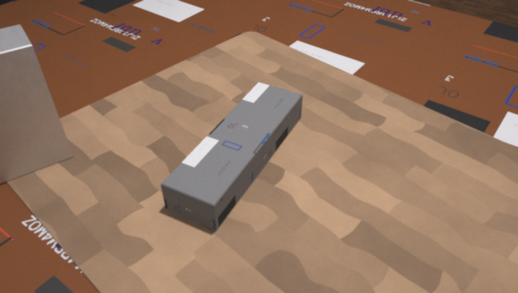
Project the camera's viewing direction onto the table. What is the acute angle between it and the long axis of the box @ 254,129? 28 deg
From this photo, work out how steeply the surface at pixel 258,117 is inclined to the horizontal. 0 deg
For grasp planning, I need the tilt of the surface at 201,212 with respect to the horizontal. 90 deg
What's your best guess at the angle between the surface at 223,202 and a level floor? 90 deg
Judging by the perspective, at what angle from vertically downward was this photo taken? 49 deg
